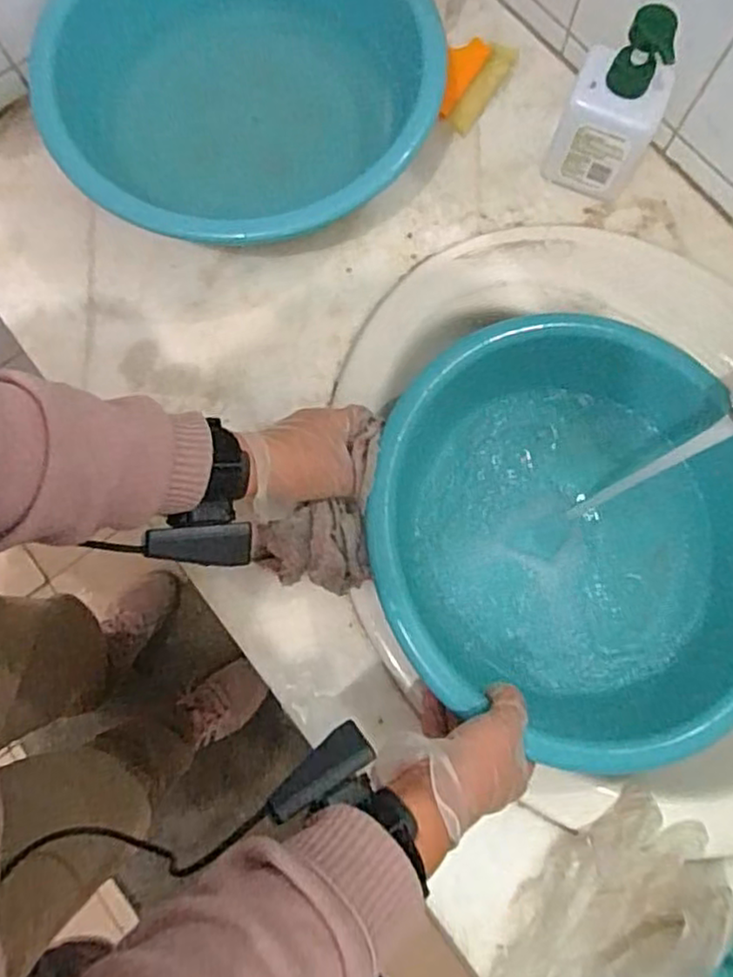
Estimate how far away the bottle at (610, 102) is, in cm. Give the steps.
Opposite edges: (659, 3), (579, 195)
Physical size: about 18.2 cm
Size in the image = sqrt((659 - 579)^2 + (195 - 3)^2) = 208 px
Focal length: about 680 px
Depth = focal length * physical size / size in the image = 680 * 18.2 / 208 = 59.5 cm
